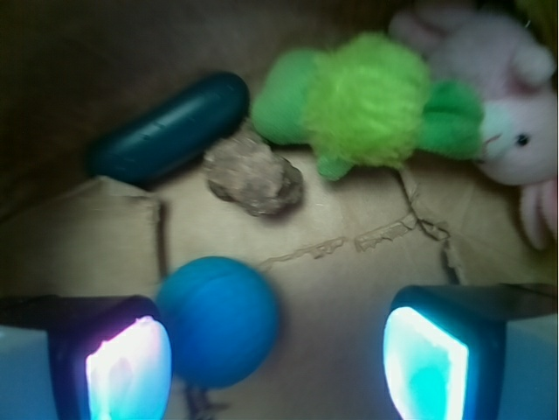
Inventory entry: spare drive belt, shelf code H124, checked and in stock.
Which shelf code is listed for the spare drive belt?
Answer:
H124
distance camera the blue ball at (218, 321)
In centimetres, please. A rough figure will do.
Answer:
8 cm
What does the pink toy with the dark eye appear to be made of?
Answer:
Soft plush fabric
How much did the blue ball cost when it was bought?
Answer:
The photo can't tell us what the ball cost.
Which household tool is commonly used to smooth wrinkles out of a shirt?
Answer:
A clothes iron is commonly used to smooth out wrinkles.
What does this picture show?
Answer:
Two glowing gripper fingers reach over a brown surface holding a blue ball, a dark teal capsule-shaped object, a rough brown lump, and green and pink plush toys.
